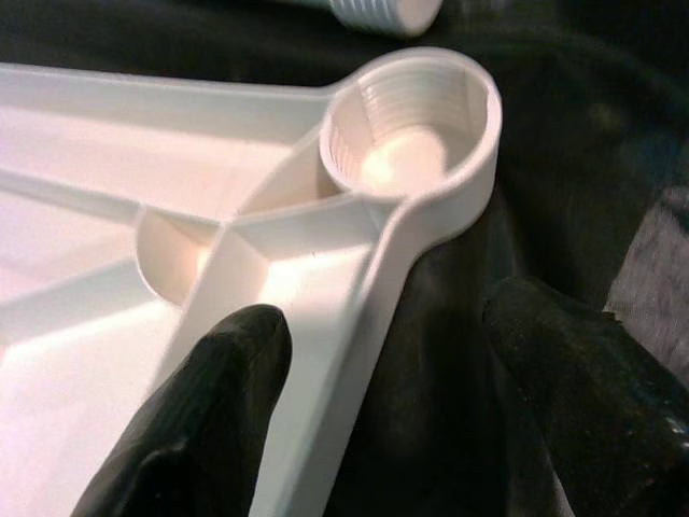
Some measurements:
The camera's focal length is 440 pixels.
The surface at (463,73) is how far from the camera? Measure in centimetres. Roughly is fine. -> Approximately 15 cm.
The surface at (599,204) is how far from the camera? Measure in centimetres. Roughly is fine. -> Approximately 14 cm.
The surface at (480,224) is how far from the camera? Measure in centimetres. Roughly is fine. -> Approximately 15 cm.
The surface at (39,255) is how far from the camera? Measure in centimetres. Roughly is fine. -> Approximately 21 cm.
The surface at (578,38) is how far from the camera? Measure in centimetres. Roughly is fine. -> Approximately 17 cm.
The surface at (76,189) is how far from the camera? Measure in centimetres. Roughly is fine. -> Approximately 21 cm.
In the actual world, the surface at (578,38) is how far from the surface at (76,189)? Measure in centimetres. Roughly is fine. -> My estimate is 23 cm.
